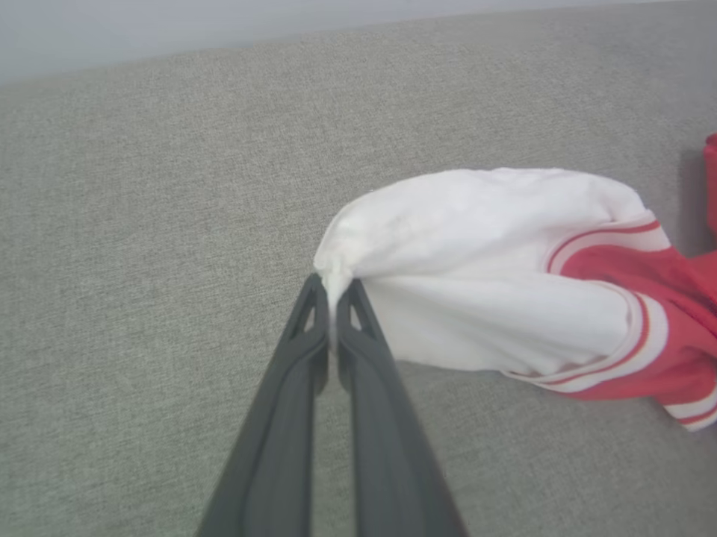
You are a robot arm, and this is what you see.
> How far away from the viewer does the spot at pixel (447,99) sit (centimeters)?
In camera coordinates, the spot at pixel (447,99) has a depth of 25.8 centimeters.
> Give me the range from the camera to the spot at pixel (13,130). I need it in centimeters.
Looking through the camera, the spot at pixel (13,130) is about 22.5 centimeters away.
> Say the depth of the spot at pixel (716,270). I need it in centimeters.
From the lens, the spot at pixel (716,270) is about 17.9 centimeters away.
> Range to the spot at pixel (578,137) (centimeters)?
The camera sees the spot at pixel (578,137) at a depth of 24.9 centimeters.
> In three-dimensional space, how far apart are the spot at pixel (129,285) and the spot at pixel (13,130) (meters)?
The Euclidean distance from the spot at pixel (129,285) to the spot at pixel (13,130) measures 0.161 meters.
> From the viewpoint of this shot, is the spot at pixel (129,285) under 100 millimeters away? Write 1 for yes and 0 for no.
0
